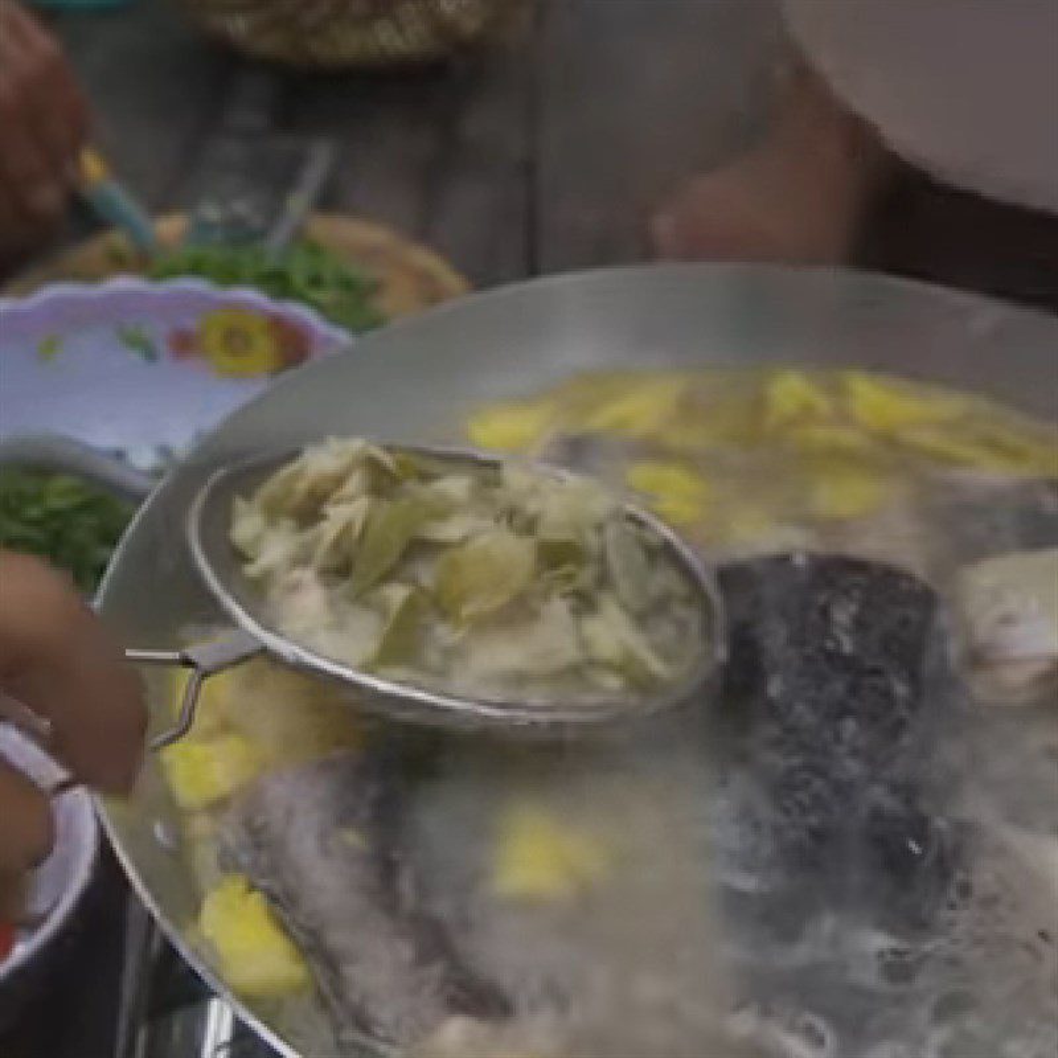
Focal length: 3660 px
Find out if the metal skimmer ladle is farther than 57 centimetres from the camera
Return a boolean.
True
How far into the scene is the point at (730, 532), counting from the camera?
107.6 centimetres.
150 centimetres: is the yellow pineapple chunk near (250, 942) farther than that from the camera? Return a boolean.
False
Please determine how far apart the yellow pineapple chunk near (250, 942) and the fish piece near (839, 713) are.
17.2 centimetres.
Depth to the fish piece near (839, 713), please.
98.2 centimetres.
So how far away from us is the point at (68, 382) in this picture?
131.7 centimetres.
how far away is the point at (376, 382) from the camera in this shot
111.3 centimetres.
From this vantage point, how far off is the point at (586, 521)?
103.9 centimetres.
